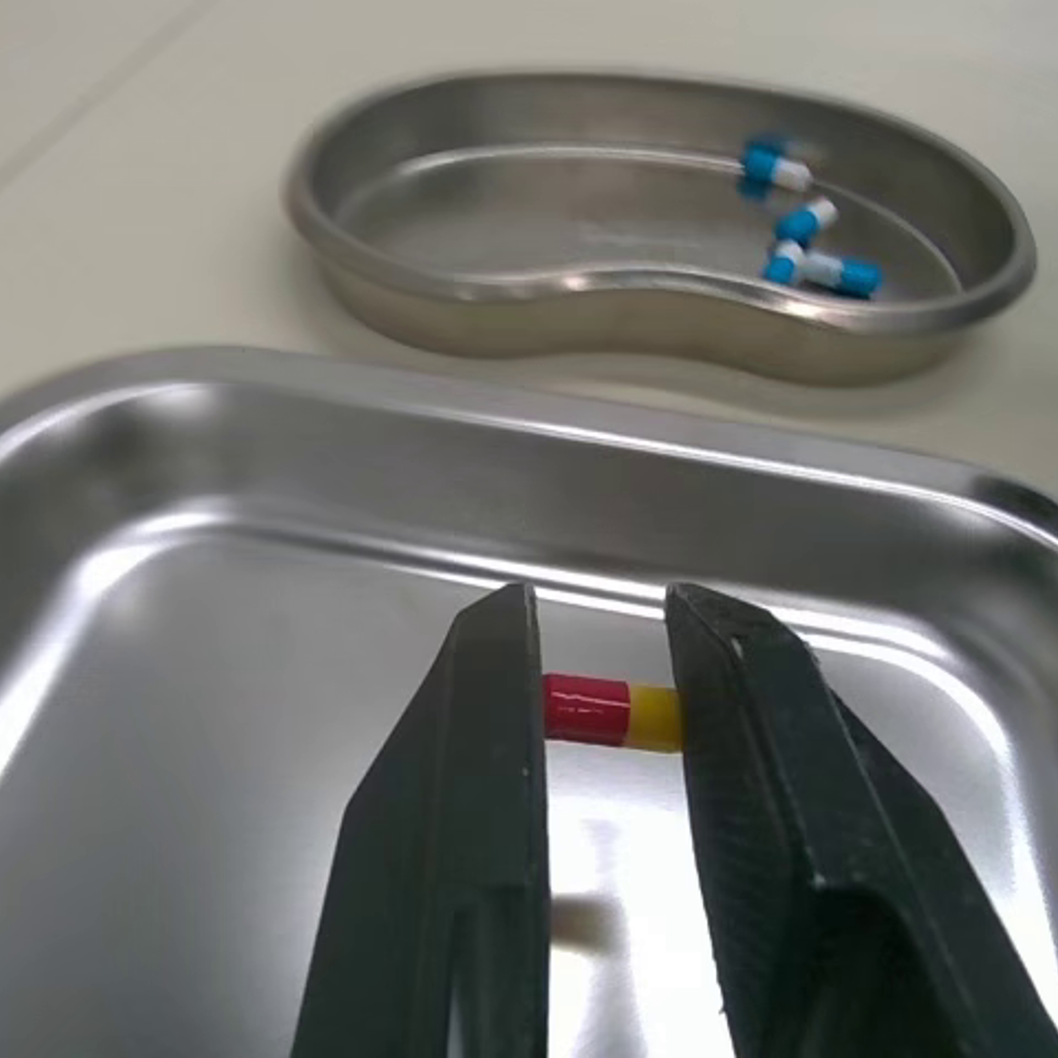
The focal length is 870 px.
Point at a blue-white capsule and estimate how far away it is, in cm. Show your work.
Location: (849, 276)
Opposite edges: (798, 263), (879, 283)
Span in pixels = √((879 − 798)² + (283 − 263)²) = 83 px
True span ≈ 2.1 cm
Distance from the camera = focal length × true span ÷ span in pixels = 870 × 2.1 ÷ 83 = 22.0 cm
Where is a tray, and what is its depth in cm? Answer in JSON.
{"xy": [488, 214], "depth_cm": 24.0}
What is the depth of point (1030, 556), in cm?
14.2
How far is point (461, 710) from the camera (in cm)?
7.2
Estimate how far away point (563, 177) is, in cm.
25.5
